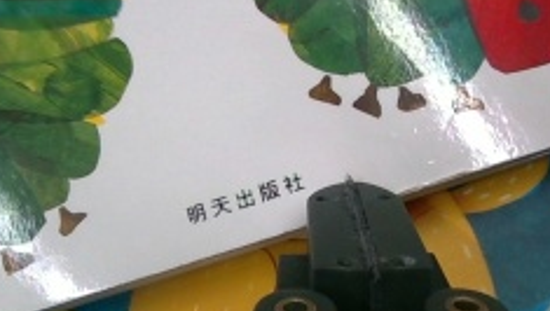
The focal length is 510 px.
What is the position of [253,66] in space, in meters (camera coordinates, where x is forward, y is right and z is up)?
(0.103, -0.004, 0.017)

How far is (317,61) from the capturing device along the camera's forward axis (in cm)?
10.2

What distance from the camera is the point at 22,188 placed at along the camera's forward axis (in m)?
0.101

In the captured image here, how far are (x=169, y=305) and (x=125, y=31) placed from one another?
0.197 feet

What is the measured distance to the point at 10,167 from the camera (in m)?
0.102

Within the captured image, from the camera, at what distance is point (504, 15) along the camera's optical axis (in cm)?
10.1

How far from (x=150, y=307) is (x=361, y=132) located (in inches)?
2.48

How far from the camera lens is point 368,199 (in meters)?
0.088

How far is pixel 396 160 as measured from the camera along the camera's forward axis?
0.315ft

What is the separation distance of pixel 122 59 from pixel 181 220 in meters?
0.035

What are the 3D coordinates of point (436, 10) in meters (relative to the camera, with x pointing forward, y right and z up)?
(0.103, 0.033, 0.029)

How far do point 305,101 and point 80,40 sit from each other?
47 mm

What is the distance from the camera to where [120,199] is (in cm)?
9.9

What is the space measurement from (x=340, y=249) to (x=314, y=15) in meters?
0.051

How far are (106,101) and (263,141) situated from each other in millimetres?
32

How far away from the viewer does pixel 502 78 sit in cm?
9.8

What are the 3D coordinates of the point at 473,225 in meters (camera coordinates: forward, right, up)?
(0.109, 0.044, -0.015)

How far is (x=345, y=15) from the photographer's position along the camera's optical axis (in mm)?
104
